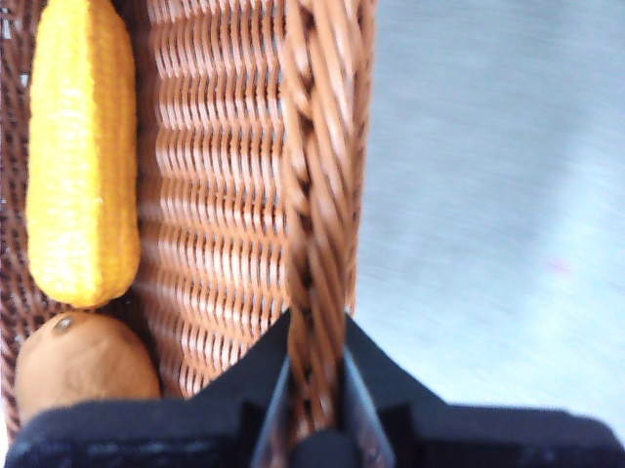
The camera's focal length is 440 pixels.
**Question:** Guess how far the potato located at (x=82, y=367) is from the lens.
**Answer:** 184 mm

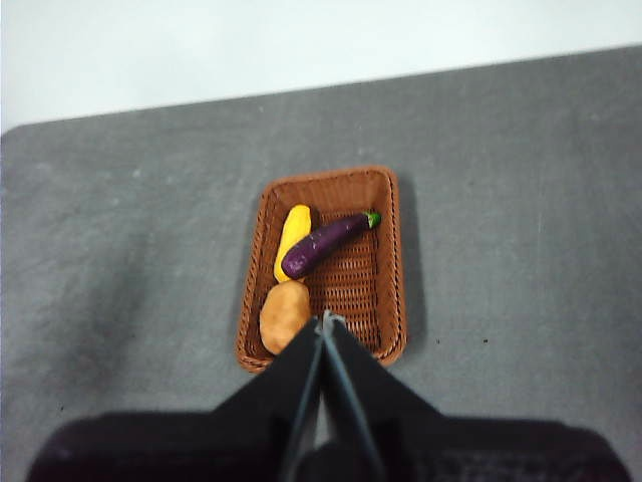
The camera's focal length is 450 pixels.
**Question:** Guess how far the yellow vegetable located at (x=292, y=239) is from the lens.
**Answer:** 569 mm

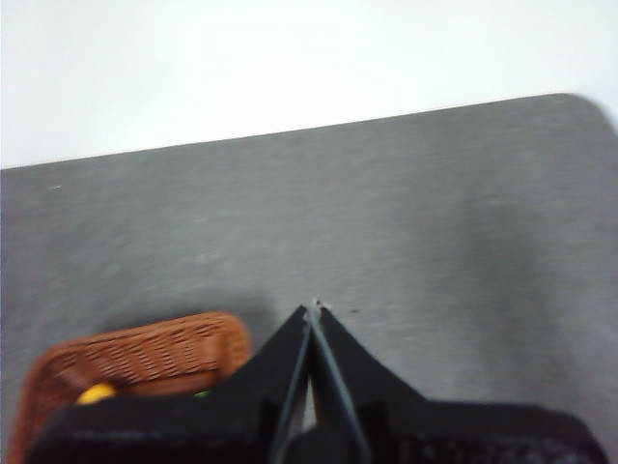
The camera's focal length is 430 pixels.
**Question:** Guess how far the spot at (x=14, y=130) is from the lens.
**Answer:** 551 mm

